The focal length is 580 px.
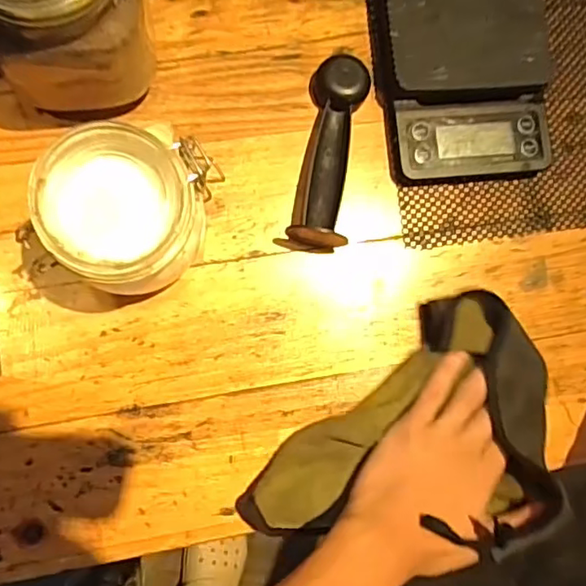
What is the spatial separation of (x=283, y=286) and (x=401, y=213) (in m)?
0.114

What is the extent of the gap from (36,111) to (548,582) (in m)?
1.317

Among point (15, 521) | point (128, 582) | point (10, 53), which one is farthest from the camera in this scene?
point (128, 582)

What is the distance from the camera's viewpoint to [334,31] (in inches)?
18.71

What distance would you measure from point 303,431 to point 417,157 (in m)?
0.232

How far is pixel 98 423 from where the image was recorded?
0.432 meters

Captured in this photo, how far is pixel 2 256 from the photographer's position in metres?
0.433

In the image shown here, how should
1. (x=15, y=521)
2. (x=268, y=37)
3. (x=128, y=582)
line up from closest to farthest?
(x=15, y=521) → (x=268, y=37) → (x=128, y=582)

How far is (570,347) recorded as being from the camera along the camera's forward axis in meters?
0.482

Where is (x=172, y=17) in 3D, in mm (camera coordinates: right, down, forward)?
(-95, -217, 459)

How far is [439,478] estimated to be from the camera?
1.363ft

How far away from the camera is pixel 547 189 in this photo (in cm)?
48.9

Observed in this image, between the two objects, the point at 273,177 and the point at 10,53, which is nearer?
the point at 10,53

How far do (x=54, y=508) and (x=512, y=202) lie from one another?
0.430 metres

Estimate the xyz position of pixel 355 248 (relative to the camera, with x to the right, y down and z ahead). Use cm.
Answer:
(5.0, -3.5, 46.6)

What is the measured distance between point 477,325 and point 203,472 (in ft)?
0.779

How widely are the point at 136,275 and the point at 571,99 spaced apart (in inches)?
15.44

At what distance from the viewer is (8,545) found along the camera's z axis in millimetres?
419

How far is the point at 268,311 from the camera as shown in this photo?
45.4 cm

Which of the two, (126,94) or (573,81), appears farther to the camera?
(573,81)

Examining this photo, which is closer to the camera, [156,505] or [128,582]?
[156,505]

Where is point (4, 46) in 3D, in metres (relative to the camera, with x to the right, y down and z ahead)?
(-0.169, -0.144, 0.342)

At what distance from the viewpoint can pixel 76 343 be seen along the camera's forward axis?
0.435 m
